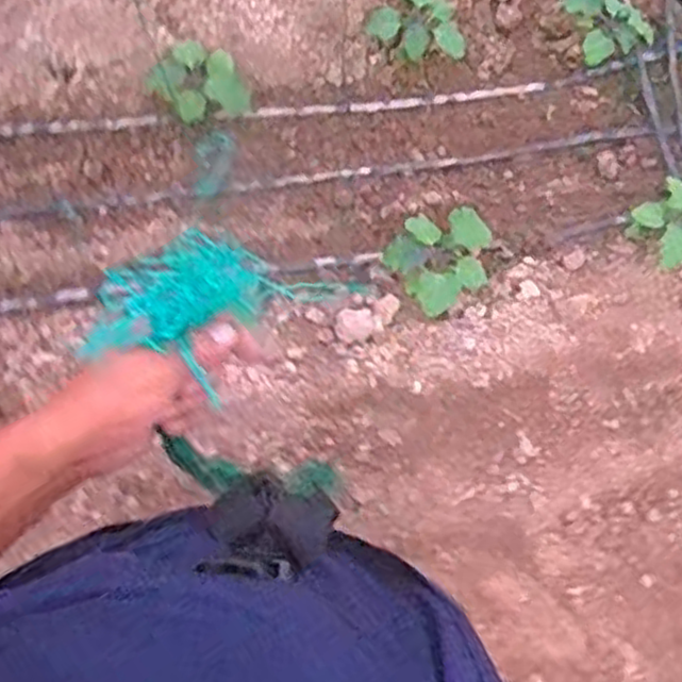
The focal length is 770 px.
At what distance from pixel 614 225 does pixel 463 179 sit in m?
0.356

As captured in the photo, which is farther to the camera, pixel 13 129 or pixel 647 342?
pixel 13 129

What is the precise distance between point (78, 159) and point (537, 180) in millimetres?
1042

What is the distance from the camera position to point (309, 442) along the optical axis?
1.560m

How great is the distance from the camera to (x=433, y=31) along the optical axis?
174.1cm

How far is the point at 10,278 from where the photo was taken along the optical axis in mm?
1755

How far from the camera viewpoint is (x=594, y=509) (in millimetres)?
1511

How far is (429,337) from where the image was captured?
1536mm

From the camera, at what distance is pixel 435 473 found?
1525 mm

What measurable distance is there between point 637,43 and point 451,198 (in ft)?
2.040

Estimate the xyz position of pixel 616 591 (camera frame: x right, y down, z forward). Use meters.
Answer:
(0.528, 0.475, 1.482)

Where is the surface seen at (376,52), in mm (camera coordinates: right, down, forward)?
(82, -678, 1769)

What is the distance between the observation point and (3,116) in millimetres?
1762

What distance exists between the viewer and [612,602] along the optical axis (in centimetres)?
147.9

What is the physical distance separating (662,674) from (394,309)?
2.753 feet

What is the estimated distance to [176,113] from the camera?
1726 millimetres

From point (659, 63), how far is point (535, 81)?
31.7cm

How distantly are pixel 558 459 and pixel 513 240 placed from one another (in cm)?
48.0

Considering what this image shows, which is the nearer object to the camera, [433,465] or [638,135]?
[433,465]

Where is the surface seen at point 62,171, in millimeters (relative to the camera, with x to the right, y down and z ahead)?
(-614, -381, 1787)

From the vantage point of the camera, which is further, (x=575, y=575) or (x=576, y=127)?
(x=576, y=127)
